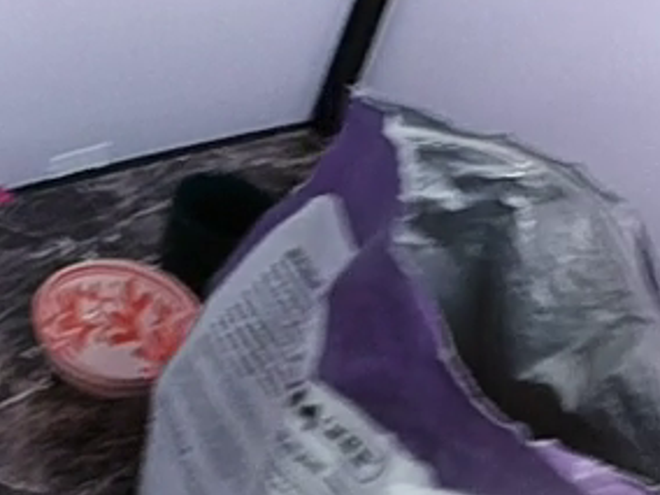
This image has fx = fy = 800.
Prompt: Does the gap between the lens and the spot at pixel 61,421 exceed 340 millimetres?
Response: Yes

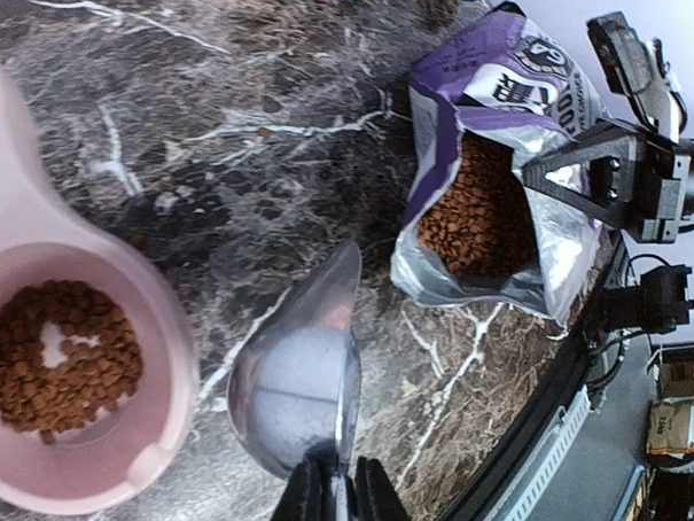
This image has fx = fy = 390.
Prompt: Does the gap between the lens and the spot at pixel 533,54 exceed 400 millimetres?
Response: No

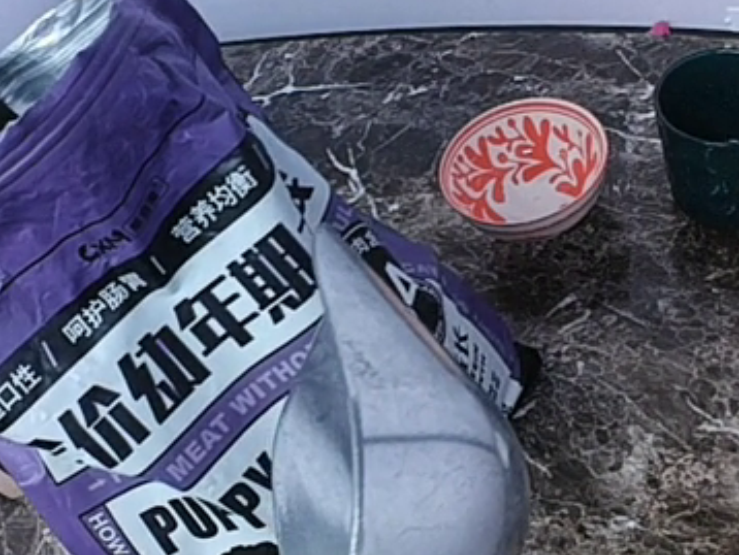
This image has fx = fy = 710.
Prompt: Does the gap between the lens and the spot at pixel 533,335 exceed 200 millimetres?
Response: Yes

